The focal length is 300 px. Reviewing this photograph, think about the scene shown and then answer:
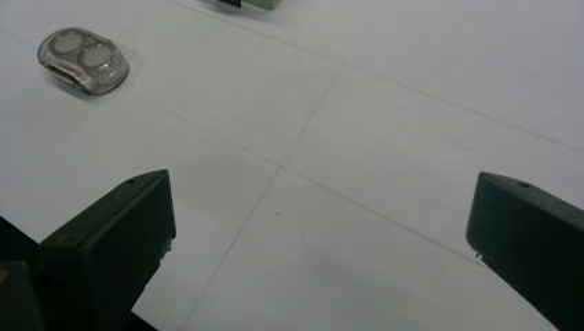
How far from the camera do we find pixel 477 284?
0.503ft

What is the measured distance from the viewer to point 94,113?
21.2 centimetres

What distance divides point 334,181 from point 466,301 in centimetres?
9.2

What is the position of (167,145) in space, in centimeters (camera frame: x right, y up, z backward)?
(-8.2, 1.3, -19.8)

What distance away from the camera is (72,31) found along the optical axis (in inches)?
8.84

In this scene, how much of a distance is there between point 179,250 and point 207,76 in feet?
0.410

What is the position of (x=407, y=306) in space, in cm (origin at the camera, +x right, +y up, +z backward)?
(5.9, -7.2, -15.1)

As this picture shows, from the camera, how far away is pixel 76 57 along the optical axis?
0.695 ft

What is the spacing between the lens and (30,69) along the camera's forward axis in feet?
0.766

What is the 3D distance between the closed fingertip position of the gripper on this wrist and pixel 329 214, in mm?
66

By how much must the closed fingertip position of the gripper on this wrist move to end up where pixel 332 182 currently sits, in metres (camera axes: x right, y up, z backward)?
(0.016, -0.004, -0.068)

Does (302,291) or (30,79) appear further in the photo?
(30,79)

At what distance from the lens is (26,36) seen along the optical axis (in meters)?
0.249

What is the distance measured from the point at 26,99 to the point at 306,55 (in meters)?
0.211

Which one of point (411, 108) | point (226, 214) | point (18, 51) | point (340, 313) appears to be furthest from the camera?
point (18, 51)

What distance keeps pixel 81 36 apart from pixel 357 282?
0.255 meters

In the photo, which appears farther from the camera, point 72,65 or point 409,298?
point 72,65

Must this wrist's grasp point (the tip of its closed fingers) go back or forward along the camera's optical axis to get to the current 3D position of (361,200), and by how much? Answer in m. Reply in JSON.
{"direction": "forward", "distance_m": 0.063}

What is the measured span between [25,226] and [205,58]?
0.524 ft

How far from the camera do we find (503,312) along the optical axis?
0.485 feet

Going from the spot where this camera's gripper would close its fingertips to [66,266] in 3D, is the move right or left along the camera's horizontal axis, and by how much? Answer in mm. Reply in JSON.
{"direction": "left", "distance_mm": 50}

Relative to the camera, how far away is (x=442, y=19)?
0.233 metres

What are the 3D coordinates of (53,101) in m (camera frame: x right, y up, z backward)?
(-0.176, 0.047, -0.219)

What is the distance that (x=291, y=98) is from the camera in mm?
208

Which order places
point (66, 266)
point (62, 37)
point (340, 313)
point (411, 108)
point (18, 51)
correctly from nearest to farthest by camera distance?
point (66, 266) < point (340, 313) < point (411, 108) < point (62, 37) < point (18, 51)

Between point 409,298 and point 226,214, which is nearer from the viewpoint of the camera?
point 409,298

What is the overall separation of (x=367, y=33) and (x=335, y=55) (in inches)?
1.32
